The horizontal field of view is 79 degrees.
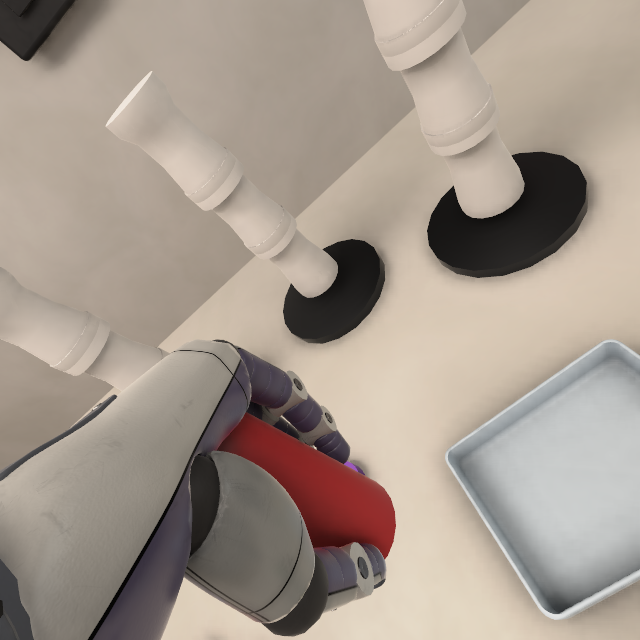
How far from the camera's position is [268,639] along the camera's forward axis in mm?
390

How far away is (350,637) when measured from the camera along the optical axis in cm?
34.7

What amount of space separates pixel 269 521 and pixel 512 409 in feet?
0.972

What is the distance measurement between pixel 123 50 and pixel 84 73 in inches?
5.53

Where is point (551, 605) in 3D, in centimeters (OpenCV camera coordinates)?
(16.5, 20.3, 27.4)

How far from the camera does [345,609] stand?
14.20 inches

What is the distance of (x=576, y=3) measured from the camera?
592mm

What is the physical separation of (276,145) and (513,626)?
1542 millimetres

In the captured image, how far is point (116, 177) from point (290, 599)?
159.5cm

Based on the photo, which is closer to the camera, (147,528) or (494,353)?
(147,528)

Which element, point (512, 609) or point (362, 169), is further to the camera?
point (362, 169)

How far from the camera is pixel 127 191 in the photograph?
1.431 m

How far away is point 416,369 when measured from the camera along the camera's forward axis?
1.451ft

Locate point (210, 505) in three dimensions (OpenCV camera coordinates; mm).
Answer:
(-25, 42, 88)

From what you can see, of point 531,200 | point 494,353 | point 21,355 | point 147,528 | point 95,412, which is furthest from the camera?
point 21,355

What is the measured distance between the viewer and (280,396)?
165mm

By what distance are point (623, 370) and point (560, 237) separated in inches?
5.96

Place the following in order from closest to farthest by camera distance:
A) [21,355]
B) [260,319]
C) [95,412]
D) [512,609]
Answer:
[95,412], [512,609], [260,319], [21,355]

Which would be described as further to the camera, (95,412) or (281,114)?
(281,114)

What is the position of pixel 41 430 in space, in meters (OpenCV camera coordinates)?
(-1.442, 0.572, 1.996)

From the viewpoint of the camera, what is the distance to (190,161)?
1.295 ft

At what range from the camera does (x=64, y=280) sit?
156.0cm

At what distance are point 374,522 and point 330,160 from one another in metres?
1.615
